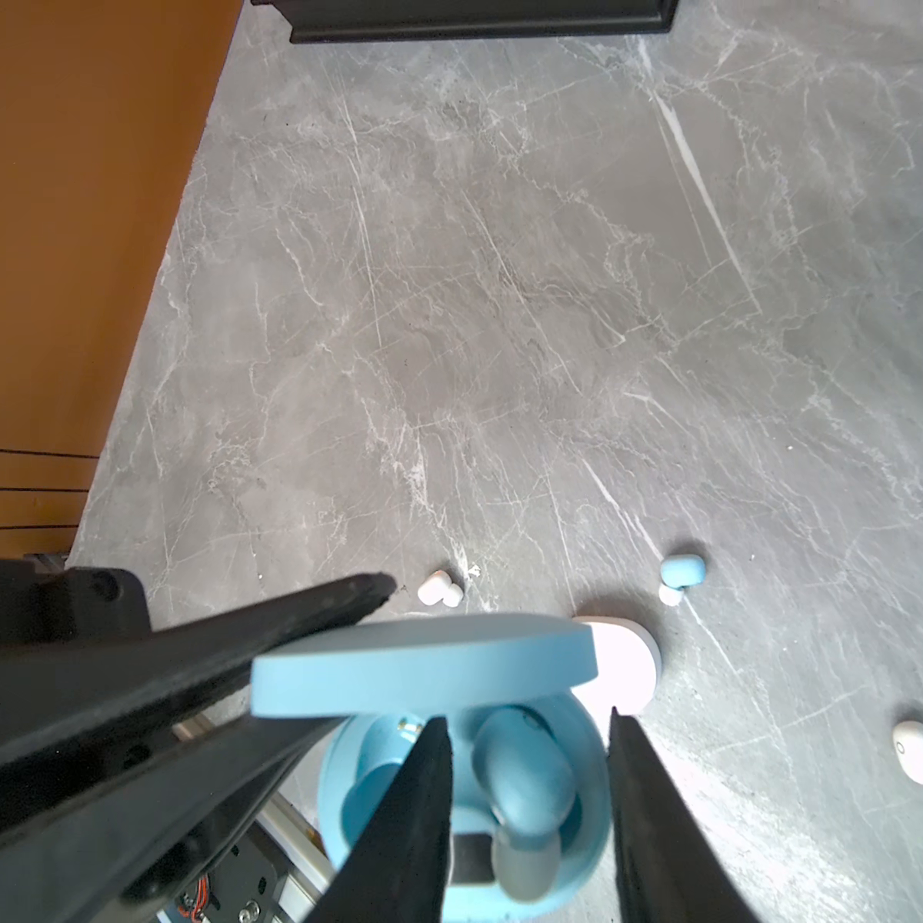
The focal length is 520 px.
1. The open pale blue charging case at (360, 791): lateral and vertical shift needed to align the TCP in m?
Left by 0.037 m; down by 0.022 m
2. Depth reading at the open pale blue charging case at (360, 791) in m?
0.110 m
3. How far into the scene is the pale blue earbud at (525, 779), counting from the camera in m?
0.095 m
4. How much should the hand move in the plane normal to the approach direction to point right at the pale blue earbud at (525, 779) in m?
Left by 0.002 m; down by 0.005 m
